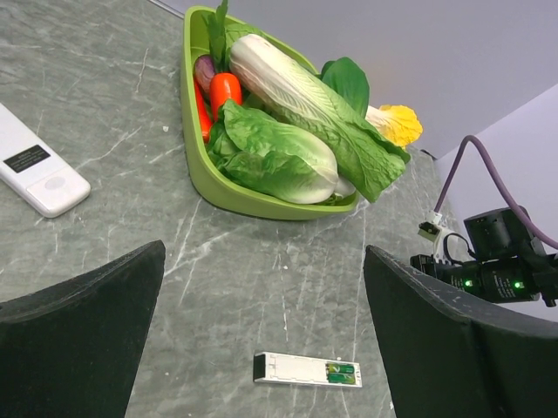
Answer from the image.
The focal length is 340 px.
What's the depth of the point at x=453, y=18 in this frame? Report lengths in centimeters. It's 67.5 cm away.
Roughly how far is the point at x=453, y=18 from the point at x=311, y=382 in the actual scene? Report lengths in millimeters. Best guess: 721 mm.
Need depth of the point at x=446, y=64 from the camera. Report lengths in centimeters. Depth: 76.5 cm.
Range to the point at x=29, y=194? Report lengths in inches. It's about 12.7 in away.
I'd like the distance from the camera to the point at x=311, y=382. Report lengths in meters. Its depth is about 0.392 m.
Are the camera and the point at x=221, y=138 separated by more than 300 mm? Yes.
